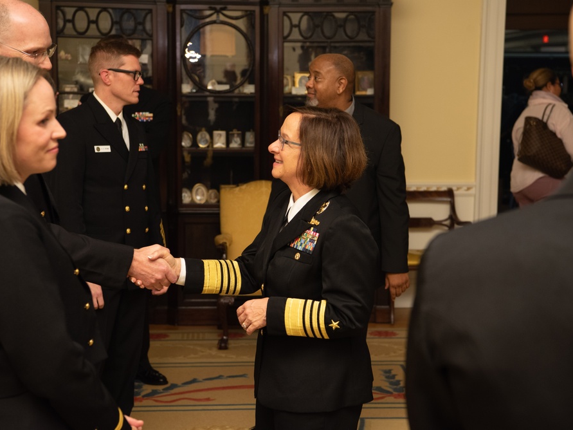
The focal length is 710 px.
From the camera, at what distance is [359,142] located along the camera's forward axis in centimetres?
242

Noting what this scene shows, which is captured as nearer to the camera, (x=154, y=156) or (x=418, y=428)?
(x=418, y=428)

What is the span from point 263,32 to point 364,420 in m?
3.23

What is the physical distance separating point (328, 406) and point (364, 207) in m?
1.61

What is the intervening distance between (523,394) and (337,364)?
133cm

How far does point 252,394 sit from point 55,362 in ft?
9.66

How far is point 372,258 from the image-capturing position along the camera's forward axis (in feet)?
7.44

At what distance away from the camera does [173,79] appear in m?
5.60

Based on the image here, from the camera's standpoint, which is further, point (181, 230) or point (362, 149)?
point (181, 230)

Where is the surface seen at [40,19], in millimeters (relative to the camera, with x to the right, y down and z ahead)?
(-921, -730, 2645)

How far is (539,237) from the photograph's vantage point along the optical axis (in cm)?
98

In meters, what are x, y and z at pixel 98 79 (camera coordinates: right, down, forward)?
(-0.97, -0.69, 3.63)

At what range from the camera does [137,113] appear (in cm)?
481

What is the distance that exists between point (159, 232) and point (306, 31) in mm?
2456

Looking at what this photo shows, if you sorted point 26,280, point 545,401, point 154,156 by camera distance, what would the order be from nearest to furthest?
point 545,401, point 26,280, point 154,156

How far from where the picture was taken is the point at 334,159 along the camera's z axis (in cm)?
238

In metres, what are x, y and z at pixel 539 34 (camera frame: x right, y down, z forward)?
(3.33, -2.37, 9.27)

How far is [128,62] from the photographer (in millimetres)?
3670

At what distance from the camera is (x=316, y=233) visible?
7.51 ft

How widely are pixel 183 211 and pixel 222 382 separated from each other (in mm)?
1708

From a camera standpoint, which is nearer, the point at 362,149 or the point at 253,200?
the point at 362,149

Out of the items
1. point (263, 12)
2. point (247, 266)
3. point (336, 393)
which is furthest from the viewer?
point (263, 12)

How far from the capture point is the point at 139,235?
12.1 feet
